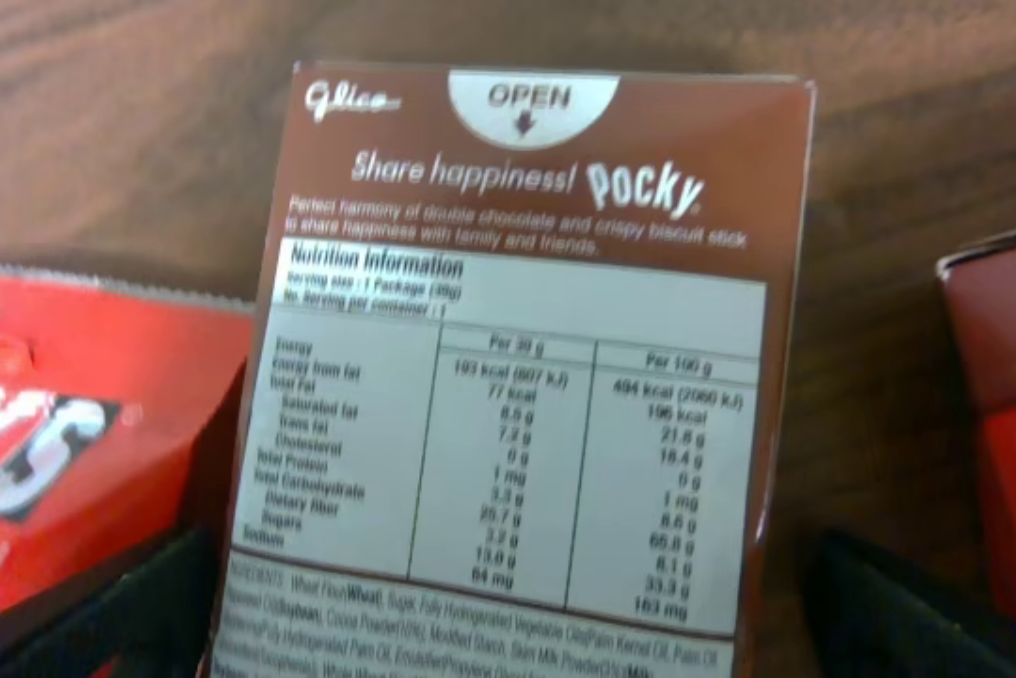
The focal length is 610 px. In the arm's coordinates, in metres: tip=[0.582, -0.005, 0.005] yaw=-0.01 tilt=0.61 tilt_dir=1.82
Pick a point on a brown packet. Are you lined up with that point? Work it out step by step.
Brown packet: at (508, 424)
Where the gripper would land if it went straight down: (501, 556)
Error right in the picture ≈ 0.004 m
Error up in the picture ≈ 0.021 m
Picture right, in the arm's axes = (cos(yaw), sin(yaw)) = (cos(-0.01), sin(-0.01)) = (1.000, -0.010)
Picture up, in the arm's axes = (-sin(yaw), cos(yaw)) = (0.010, 1.000)
Move = error right × picture right + error up × picture up = 0.004 × (1.000, -0.010) + 0.021 × (0.010, 1.000) = (0.004, 0.021) m
New position = tip + move = (0.582, -0.005) + (0.004, 0.021) = (0.586, 0.016) m
Length of the move = √(0.004² + 0.021²) = 0.021 m
Lined up (within 0.02 m)? 0.021 ≥ 0.02, so no
